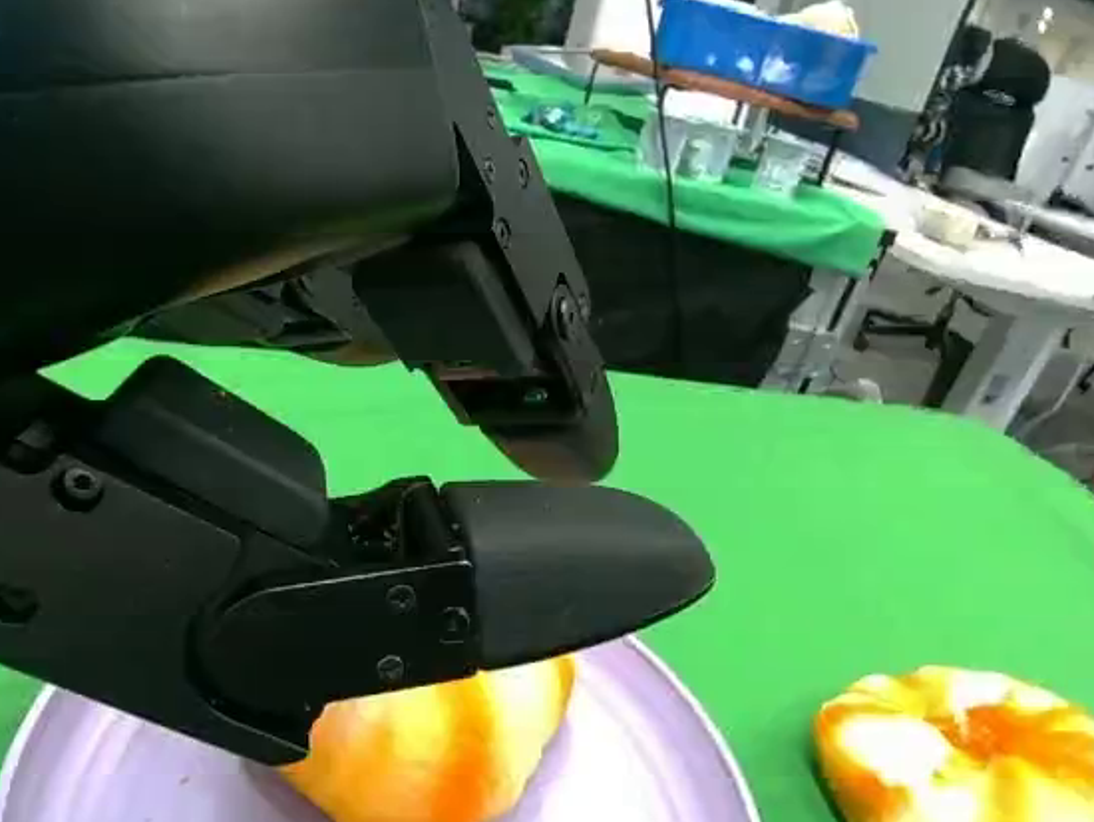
**Let me check the distance from the blue bin near x=762, y=48 to the office chair near x=904, y=321.
A: 116cm B: 173cm C: 257cm D: 383cm**
C

**What's the span of the blue bin near x=762, y=48 along its longest direction?
A: 16cm B: 35cm C: 23cm D: 53cm**
C

**Let me know the depth of the white round table near x=1001, y=275.
A: 94cm B: 158cm C: 447cm D: 266cm**
A

**Which of the office chair near x=904, y=321 and the blue bin near x=762, y=48 is at the greater distance from the camera?
A: the office chair B: the blue bin**
A

